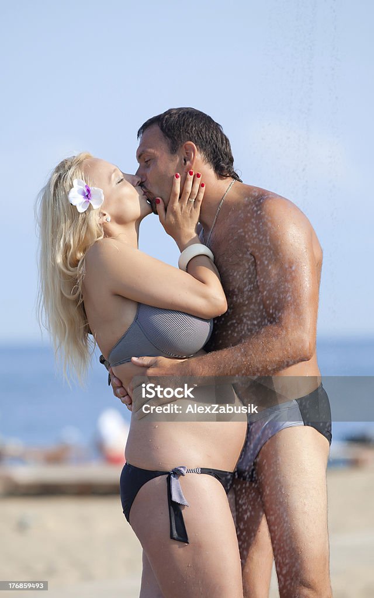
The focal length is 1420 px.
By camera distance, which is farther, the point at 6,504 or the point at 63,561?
the point at 6,504

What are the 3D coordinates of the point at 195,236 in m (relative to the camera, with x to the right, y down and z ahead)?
(0.04, -0.28, 6.41)

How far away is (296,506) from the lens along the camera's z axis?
18.7ft

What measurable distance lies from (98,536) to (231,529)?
535 inches

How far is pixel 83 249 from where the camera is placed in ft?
19.9

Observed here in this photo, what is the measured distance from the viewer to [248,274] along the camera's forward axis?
6.25 m

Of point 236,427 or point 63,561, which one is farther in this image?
point 63,561

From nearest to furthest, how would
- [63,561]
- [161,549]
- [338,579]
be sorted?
[161,549], [338,579], [63,561]

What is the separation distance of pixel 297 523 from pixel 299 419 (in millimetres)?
539

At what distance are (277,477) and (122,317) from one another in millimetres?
921

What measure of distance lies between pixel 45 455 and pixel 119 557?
2075 centimetres

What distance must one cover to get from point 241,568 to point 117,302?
3.95ft

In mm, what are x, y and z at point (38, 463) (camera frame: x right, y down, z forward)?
(-3861, 4270, 36750)

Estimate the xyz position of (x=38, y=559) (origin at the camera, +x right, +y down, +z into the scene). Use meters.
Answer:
(-1.73, 3.04, 16.52)

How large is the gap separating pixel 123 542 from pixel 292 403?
12575mm

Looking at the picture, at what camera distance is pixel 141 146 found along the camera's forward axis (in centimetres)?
687

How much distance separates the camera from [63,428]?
70.4 m

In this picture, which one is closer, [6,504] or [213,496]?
[213,496]

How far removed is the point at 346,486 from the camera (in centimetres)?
2417

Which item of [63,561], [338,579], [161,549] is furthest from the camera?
[63,561]

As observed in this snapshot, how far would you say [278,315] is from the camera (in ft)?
19.2

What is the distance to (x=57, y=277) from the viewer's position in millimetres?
6102

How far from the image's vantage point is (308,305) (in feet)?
19.2
